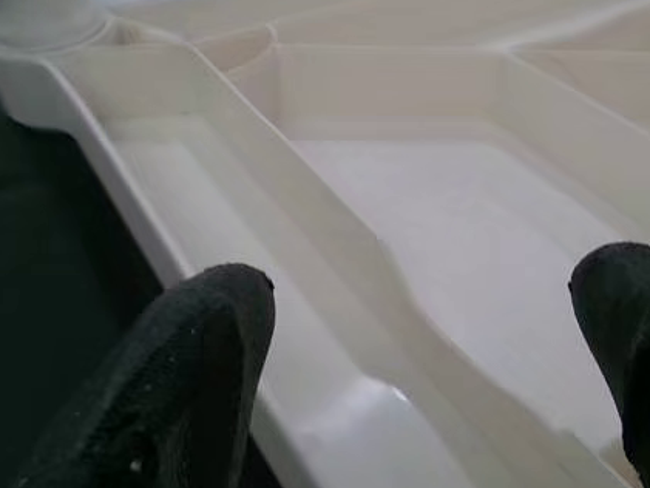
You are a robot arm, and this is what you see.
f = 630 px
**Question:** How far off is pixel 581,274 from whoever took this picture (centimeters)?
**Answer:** 9.9 cm

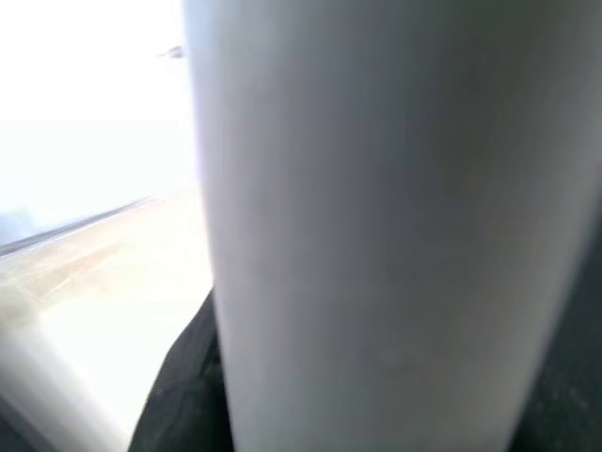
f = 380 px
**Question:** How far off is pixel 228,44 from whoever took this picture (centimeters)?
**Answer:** 4.9 cm

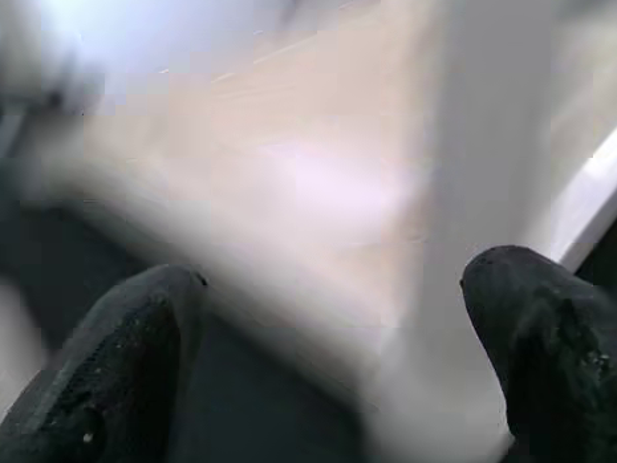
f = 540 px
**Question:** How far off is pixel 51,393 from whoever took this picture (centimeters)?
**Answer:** 6.3 cm

